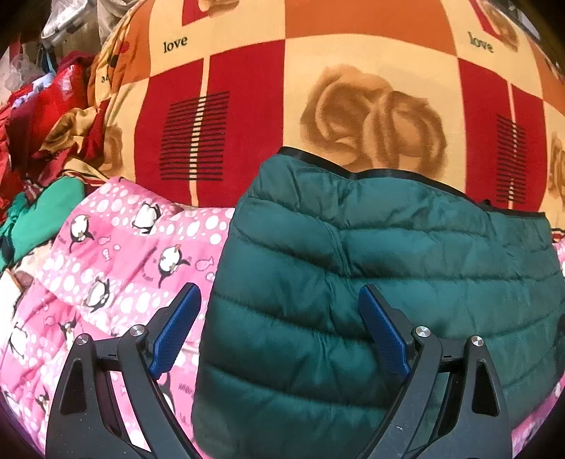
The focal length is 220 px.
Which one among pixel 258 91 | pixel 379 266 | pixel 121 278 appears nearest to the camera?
pixel 379 266

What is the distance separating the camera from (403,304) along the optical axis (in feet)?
0.353

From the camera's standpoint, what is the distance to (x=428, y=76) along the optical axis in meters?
0.184

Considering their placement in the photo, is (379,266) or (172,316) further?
(379,266)

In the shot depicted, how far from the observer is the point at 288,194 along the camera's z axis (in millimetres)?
147

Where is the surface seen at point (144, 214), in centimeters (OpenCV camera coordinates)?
(-20.0, -2.5, 27.8)

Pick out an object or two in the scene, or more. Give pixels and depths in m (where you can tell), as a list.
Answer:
- pink penguin-print blanket (117, 254): 0.240 m
- dark green quilted puffer jacket (371, 282)

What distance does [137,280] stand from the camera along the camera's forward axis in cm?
21.3

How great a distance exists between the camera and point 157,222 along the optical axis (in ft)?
0.884

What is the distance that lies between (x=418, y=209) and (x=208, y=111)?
29.9 centimetres

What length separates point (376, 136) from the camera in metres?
0.232

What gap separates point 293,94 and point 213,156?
140 millimetres

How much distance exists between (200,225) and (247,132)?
138mm

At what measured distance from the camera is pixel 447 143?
210 mm

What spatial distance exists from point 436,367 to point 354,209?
0.364 ft

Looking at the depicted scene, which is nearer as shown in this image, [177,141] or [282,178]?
[282,178]

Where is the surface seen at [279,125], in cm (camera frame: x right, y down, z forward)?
(-0.1, -13.6, 25.8)

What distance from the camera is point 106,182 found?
27.2 cm
